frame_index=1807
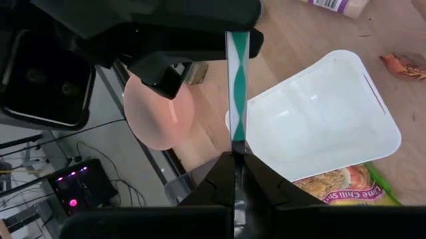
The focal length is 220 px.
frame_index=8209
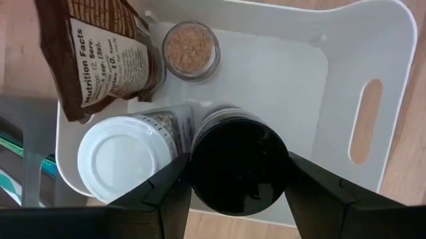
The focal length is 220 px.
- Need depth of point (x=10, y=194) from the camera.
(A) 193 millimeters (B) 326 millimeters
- A
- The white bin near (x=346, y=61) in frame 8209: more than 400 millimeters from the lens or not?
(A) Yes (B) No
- B
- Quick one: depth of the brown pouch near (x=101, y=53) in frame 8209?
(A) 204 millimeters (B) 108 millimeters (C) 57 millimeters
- B
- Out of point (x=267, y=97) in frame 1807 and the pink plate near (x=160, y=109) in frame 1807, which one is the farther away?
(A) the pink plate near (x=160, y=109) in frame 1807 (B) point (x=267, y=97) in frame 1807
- A
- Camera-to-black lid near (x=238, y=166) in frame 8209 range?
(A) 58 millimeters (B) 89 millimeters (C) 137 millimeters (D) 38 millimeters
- B
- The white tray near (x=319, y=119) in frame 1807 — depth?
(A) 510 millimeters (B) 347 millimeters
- B
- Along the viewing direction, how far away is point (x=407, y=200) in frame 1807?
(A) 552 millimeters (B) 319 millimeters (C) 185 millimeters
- B
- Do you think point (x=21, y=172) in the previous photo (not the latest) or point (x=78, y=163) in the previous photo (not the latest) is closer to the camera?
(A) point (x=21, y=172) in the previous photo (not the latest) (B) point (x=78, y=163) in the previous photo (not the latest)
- B
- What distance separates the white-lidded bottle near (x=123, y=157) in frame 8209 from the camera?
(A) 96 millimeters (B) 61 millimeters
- A
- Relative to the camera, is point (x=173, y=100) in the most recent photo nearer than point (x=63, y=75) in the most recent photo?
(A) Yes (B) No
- B
